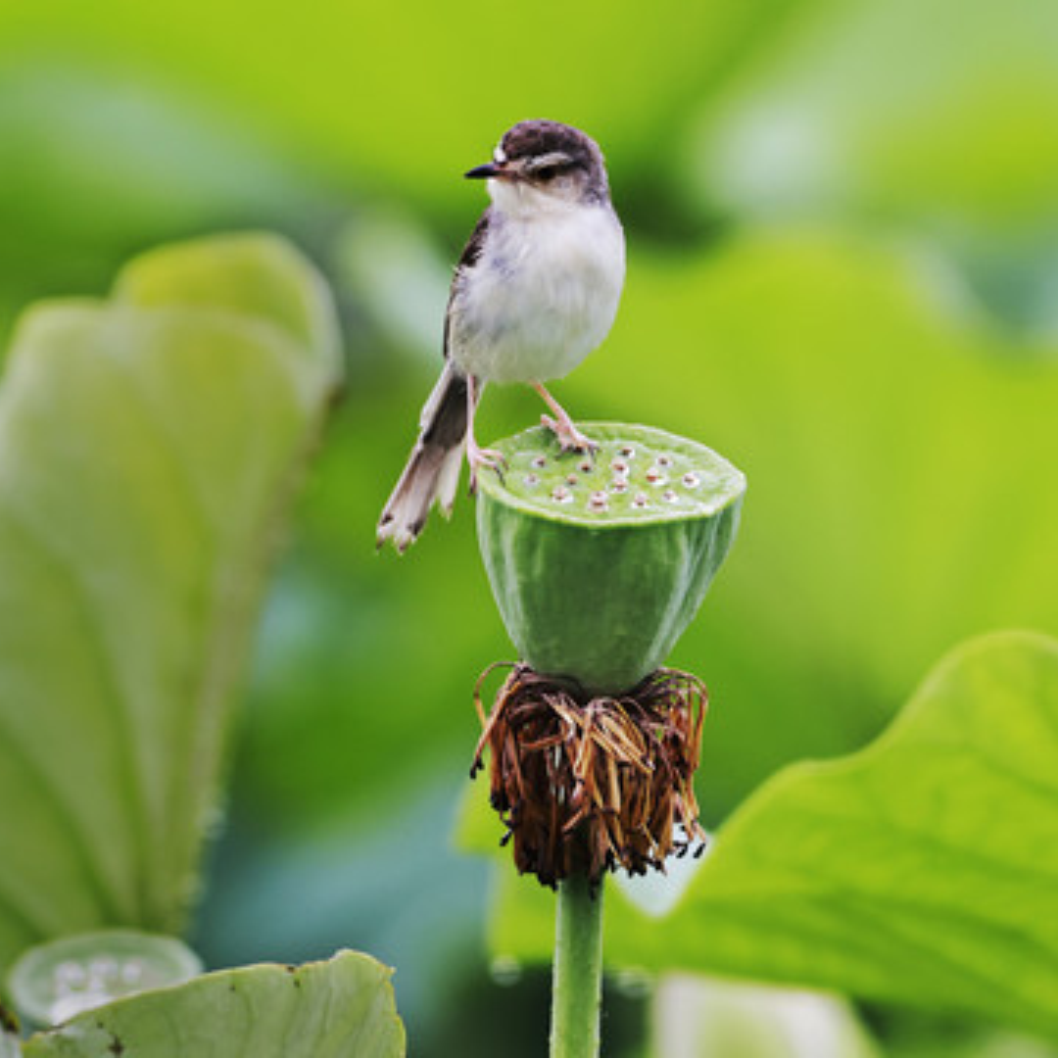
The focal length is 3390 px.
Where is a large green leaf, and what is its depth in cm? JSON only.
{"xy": [72, 624], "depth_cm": 117.4}
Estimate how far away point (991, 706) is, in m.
1.05
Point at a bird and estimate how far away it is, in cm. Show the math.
Location: (515, 307)
Edge pixels: (404, 551), (586, 133)
Size in pixels = √((586 - 404)² + (551 - 133)²) = 456 px
Actual size ≈ 11.0 cm
Depth = focal length · actual size / size in pixels = 3390 · 11.0 / 456 = 81.8 cm
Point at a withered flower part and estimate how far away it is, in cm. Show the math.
Location: (595, 771)
Edge pixels: (474, 756), (692, 786)
Size in pixels = √((692 - 474)² + (786 - 756)²) = 220 px
Actual size ≈ 5.1 cm
Depth = focal length · actual size / size in pixels = 3390 · 5.1 / 220 = 78.6 cm
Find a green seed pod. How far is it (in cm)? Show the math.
Location: (603, 548)
Edge pixels: (524, 659), (683, 439)
Size in pixels = √((683 - 524)² + (659 - 439)²) = 271 px
Actual size ≈ 6.4 cm
Depth = focal length · actual size / size in pixels = 3390 · 6.4 / 271 = 80.1 cm
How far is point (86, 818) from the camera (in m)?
1.15
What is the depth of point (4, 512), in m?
1.19
